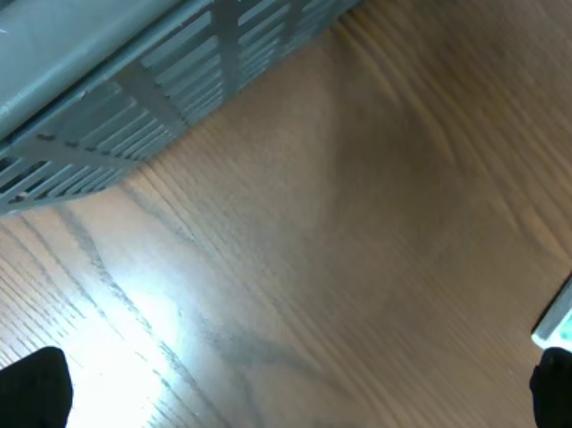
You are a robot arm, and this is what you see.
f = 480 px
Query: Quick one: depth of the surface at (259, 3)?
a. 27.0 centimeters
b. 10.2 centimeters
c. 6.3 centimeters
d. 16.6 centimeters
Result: d. 16.6 centimeters
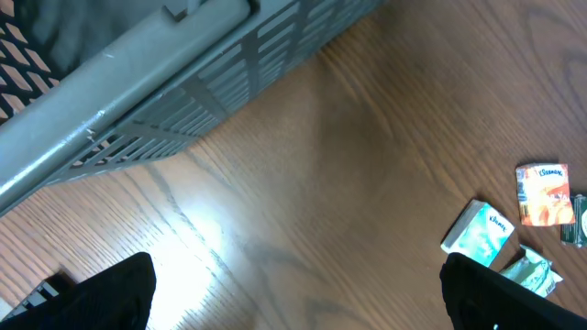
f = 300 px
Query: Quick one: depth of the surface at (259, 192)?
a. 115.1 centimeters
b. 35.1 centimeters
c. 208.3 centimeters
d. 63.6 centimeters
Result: b. 35.1 centimeters
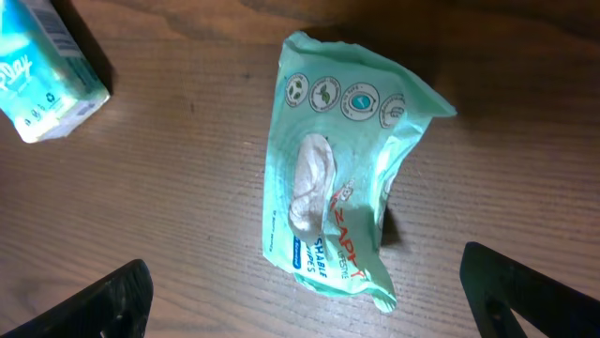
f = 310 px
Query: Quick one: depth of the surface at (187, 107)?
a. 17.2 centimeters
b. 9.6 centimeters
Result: a. 17.2 centimeters
